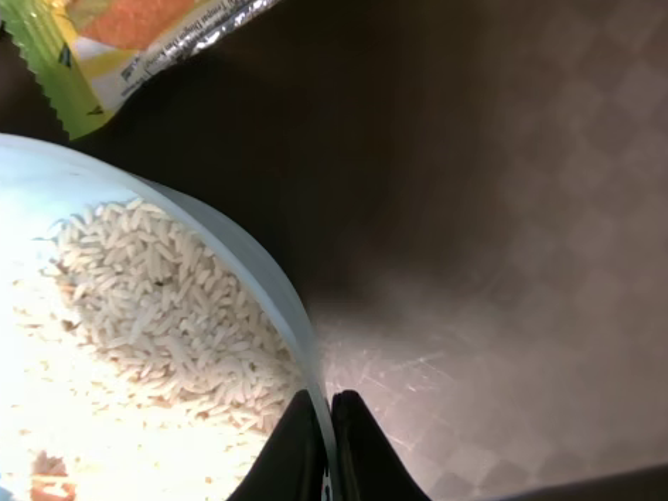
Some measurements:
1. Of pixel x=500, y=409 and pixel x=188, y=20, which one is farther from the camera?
pixel x=500, y=409
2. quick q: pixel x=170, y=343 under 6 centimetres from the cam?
no
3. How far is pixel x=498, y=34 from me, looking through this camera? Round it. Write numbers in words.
twelve centimetres
